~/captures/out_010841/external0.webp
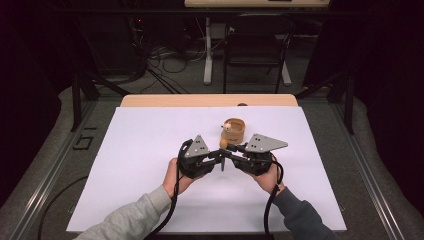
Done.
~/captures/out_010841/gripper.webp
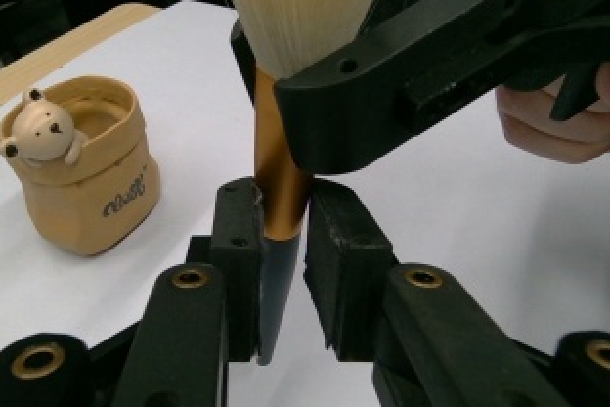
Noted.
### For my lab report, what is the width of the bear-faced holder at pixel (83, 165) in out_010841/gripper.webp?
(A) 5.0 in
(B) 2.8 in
(B)

